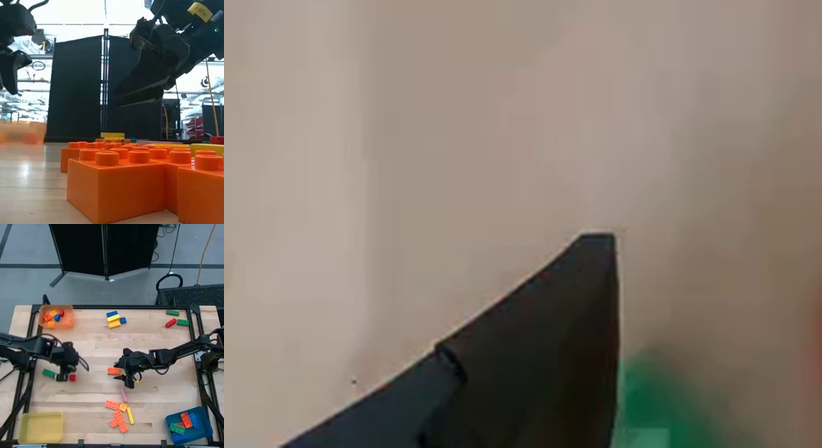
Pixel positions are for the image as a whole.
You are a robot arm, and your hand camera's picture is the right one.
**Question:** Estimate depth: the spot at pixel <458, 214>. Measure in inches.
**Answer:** approximately 8.3 inches

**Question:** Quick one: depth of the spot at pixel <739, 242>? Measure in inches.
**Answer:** approximately 7.8 inches

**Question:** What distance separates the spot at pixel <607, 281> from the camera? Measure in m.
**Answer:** approximately 0.097 meters

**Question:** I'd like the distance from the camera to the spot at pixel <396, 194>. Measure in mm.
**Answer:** approximately 213 millimeters

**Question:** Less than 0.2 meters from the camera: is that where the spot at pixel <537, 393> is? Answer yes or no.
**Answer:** yes

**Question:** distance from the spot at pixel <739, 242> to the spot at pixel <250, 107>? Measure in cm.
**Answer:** approximately 11.5 centimeters

